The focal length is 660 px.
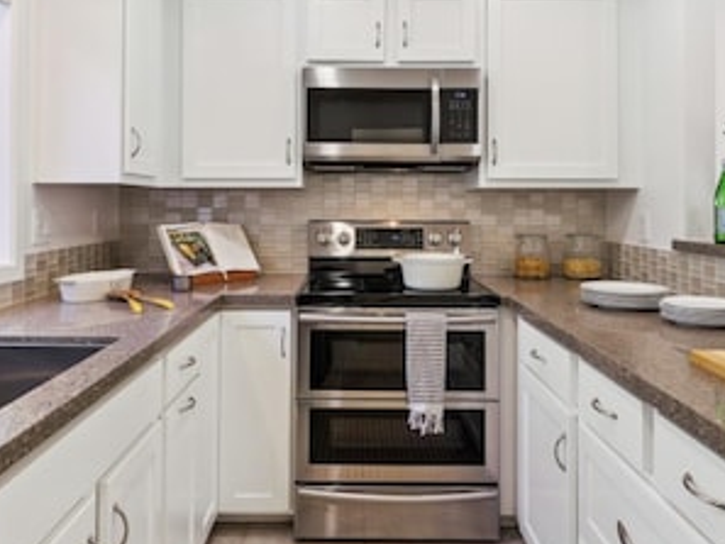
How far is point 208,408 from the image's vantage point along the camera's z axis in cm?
232

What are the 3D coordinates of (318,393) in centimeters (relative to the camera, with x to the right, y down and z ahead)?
(-16, 44, 244)

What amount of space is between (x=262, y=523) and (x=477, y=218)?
1.59m

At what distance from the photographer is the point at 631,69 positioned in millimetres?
2717

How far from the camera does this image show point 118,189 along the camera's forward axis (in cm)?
310

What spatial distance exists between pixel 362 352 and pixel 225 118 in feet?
3.83

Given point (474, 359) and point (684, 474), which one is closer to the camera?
point (684, 474)

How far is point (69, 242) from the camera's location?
2.58 metres

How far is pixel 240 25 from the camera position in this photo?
8.95ft

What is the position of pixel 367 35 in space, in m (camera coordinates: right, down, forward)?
(0.02, -1.00, 2.71)

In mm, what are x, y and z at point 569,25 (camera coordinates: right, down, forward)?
(880, -1052, 2726)

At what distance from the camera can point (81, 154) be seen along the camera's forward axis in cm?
232

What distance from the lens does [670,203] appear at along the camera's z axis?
2.51 m

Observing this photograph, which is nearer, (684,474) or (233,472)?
(684,474)

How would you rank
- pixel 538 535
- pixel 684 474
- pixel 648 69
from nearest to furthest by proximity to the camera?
pixel 684 474 → pixel 538 535 → pixel 648 69

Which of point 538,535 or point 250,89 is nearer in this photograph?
point 538,535

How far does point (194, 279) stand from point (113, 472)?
4.04 ft

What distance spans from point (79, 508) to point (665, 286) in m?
2.03

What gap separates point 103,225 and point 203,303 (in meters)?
1.01

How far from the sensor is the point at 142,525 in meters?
1.61

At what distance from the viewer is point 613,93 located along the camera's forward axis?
2755 millimetres

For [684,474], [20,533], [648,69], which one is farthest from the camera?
[648,69]

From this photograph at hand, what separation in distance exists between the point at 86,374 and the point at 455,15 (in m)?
2.13
